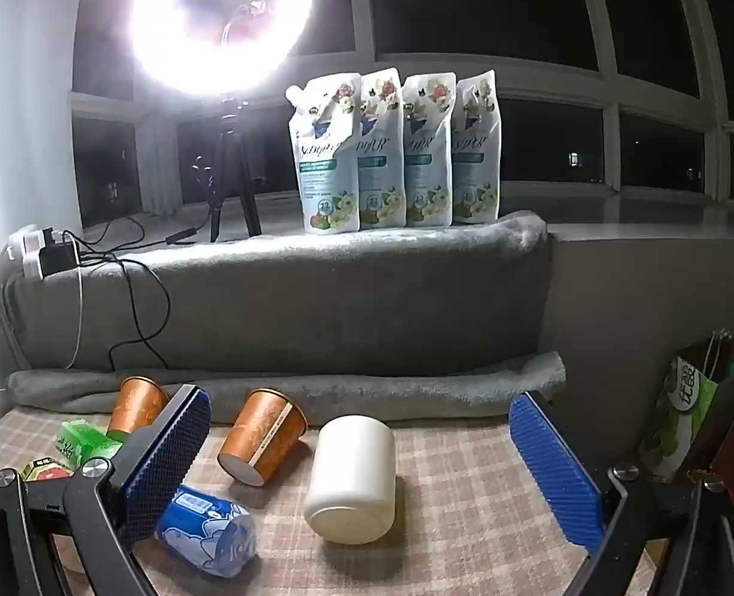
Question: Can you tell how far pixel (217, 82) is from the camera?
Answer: ~42.4 centimeters

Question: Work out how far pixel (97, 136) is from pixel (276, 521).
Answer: ~109.3 centimeters

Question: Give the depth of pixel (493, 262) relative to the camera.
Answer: ~41.1 centimeters

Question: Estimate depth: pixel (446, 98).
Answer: ~46.5 centimeters

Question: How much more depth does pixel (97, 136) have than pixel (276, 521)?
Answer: ~50.1 centimeters

